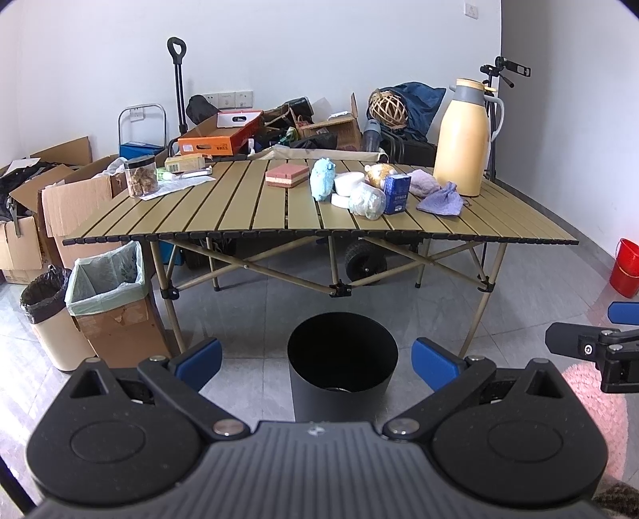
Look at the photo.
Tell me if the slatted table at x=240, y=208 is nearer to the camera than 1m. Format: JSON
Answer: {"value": true}
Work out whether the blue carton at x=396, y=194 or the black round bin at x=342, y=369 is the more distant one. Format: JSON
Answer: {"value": "black round bin"}
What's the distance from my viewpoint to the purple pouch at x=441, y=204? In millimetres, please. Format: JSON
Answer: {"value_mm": 614}
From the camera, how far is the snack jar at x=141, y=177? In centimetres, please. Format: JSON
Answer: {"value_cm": 62.5}
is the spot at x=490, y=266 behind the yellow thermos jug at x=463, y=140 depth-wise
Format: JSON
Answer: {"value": true}
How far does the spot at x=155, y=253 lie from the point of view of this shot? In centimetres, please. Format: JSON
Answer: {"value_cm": 56.9}
